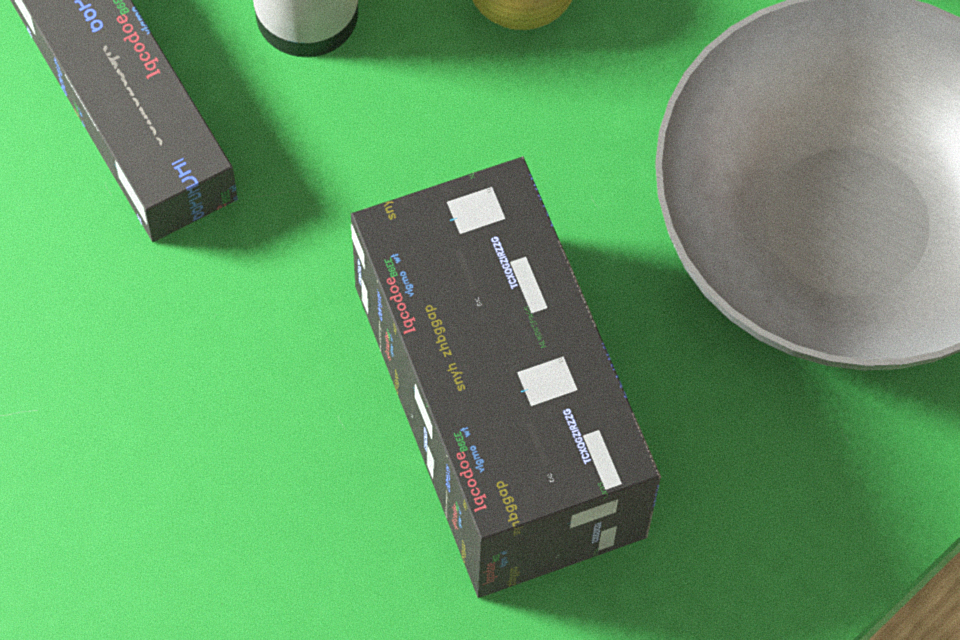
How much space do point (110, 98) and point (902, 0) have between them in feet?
1.260

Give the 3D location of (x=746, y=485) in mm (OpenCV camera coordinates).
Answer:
(125, 77, 1295)

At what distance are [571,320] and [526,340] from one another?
0.88 inches

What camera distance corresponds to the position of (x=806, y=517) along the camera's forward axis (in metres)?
1.289

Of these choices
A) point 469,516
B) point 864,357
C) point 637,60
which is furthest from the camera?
point 637,60

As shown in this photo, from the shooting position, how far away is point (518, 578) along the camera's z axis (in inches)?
49.82

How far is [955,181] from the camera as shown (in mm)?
1351

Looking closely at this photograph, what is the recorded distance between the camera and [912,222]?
4.416 feet

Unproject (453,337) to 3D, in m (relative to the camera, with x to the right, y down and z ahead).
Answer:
(-0.012, 0.008, 1.231)

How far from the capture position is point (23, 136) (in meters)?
1.361

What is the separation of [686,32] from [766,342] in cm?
19.7

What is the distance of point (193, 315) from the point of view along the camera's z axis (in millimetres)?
1325

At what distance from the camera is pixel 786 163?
4.453 ft

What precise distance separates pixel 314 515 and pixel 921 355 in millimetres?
289

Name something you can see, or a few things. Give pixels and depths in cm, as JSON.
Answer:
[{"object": "box", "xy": [503, 376], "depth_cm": 122.4}]

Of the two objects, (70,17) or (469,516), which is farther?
(70,17)

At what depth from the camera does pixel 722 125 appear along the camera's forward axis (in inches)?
53.01

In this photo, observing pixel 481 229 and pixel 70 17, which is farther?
pixel 70 17
